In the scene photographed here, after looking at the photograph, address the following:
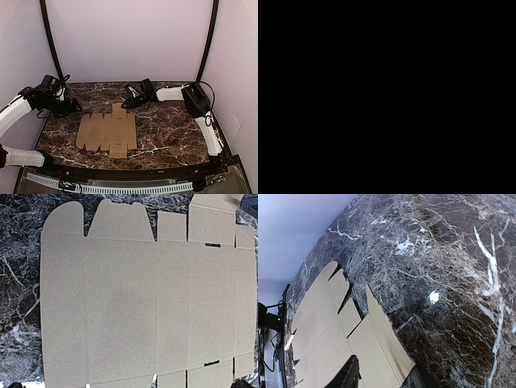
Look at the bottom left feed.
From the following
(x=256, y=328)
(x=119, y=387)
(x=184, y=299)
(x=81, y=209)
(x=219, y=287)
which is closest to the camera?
(x=81, y=209)

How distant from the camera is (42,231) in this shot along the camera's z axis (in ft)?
0.806

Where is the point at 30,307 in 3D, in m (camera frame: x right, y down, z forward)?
(-0.105, 0.019, 0.244)

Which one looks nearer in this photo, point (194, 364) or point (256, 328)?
point (194, 364)

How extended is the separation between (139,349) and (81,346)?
0.074 m

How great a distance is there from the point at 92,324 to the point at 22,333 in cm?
8.0

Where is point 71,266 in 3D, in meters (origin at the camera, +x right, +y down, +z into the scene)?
(-0.064, -0.026, 0.259)

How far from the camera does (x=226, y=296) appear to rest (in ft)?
1.139

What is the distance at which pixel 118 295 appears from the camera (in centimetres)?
28.1

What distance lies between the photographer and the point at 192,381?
0.325m

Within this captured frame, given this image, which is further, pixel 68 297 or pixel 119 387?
pixel 119 387

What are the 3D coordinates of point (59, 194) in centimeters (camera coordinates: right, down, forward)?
(-8.0, -10.9, 25.1)

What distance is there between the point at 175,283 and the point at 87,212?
0.471 ft

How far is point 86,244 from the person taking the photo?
26.5 centimetres

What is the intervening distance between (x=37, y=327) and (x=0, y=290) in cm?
5.8

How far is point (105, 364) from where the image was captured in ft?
0.908

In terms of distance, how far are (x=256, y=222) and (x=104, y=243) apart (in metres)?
0.287

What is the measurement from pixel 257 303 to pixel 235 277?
0.073 metres

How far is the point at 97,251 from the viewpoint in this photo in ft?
0.886

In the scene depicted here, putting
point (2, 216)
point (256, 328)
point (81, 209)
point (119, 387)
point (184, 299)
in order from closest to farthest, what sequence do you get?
point (2, 216)
point (81, 209)
point (119, 387)
point (184, 299)
point (256, 328)

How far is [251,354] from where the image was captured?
0.376m

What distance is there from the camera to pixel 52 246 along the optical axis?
0.251 m

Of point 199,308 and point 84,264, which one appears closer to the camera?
point 84,264
